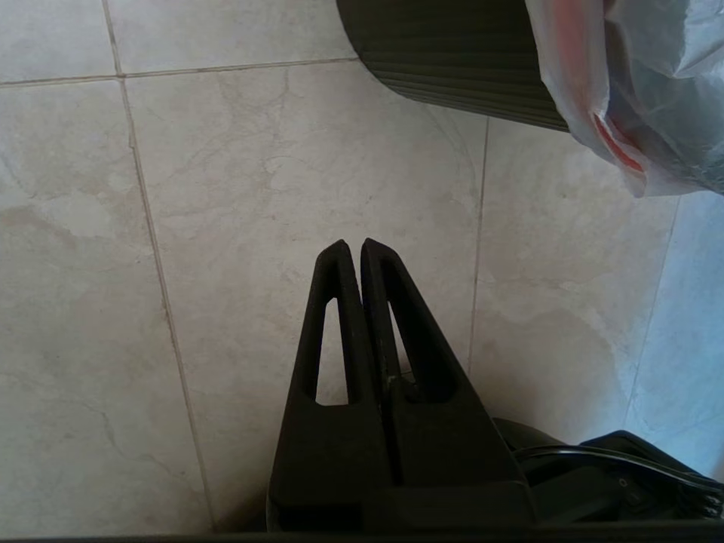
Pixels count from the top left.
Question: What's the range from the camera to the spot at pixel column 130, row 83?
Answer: ~31.9 centimetres

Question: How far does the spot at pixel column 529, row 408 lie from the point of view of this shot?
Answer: ~63.9 centimetres

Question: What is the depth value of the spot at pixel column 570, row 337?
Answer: ~62.2 centimetres

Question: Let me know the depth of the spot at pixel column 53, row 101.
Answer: ~30.2 centimetres

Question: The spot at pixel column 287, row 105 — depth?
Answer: ~37.2 centimetres

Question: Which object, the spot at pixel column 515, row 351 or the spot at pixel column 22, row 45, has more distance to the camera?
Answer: The spot at pixel column 515, row 351

